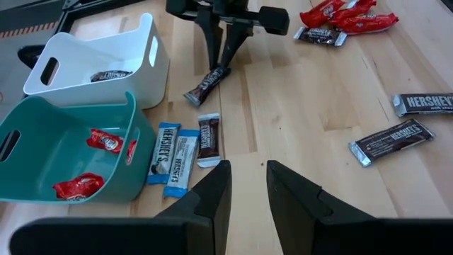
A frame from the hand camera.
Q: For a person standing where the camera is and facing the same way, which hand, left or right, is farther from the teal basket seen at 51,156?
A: right
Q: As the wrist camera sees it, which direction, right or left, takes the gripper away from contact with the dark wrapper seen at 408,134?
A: left
